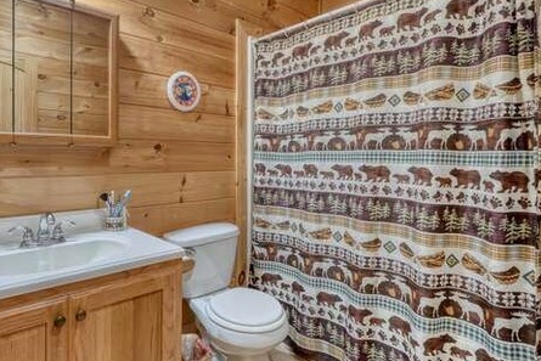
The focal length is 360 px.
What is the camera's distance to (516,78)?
1382 mm

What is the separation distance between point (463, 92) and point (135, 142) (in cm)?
147

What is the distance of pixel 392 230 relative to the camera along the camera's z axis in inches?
68.2

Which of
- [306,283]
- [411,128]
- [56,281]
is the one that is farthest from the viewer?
[306,283]

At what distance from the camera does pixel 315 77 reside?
6.45ft

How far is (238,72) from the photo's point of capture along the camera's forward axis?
7.25ft

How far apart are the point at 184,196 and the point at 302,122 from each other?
30.8 inches

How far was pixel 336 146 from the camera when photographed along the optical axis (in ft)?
6.22

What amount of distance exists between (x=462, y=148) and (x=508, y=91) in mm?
252

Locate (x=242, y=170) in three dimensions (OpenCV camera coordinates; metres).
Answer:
(-0.19, -0.07, 2.28)

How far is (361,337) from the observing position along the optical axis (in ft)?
6.09

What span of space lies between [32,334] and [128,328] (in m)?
0.30

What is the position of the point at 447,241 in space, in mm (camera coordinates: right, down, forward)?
(709, 241, 1572)

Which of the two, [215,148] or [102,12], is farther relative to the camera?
[215,148]

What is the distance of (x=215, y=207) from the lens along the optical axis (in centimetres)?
216

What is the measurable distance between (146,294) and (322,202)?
3.45ft

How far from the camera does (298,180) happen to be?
2.07m

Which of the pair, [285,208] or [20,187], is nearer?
[20,187]

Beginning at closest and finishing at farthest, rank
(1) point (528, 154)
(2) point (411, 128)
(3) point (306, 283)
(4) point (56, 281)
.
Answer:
1. (4) point (56, 281)
2. (1) point (528, 154)
3. (2) point (411, 128)
4. (3) point (306, 283)

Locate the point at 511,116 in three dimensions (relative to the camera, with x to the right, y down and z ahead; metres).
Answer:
(0.85, -0.24, 1.39)

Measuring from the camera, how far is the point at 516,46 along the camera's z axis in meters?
1.38

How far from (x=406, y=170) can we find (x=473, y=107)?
1.15 feet
